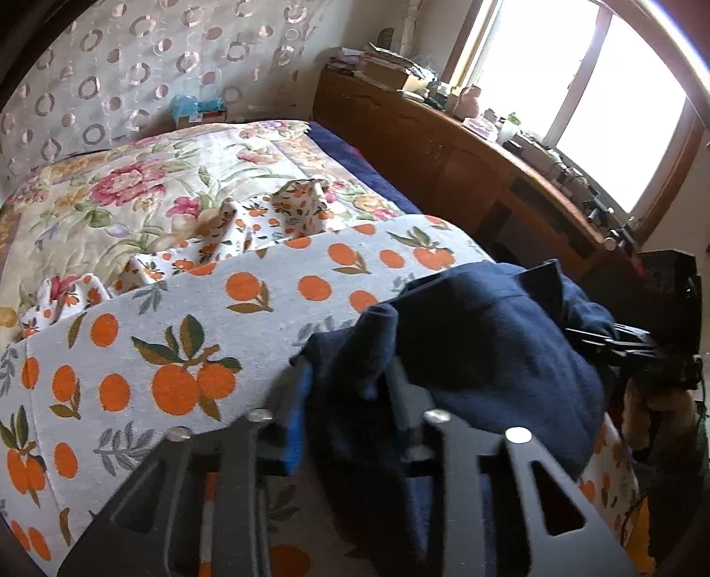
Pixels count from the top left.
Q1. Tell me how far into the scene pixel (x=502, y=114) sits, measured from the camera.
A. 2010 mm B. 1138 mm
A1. B. 1138 mm

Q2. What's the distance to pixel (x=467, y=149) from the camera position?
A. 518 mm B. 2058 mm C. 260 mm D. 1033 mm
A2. D. 1033 mm

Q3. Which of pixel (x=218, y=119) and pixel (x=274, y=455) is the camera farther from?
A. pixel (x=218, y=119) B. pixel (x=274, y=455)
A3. A. pixel (x=218, y=119)

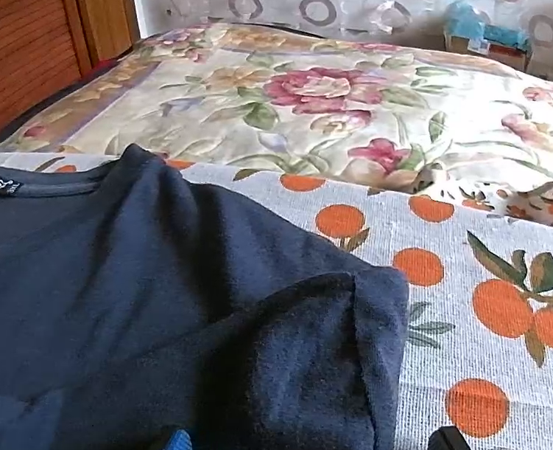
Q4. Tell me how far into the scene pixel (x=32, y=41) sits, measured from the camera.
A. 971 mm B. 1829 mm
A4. A. 971 mm

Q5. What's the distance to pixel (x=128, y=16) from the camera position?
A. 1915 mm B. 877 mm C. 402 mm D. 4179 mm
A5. A. 1915 mm

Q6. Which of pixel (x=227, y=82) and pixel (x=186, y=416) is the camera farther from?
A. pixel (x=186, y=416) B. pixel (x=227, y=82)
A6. B. pixel (x=227, y=82)

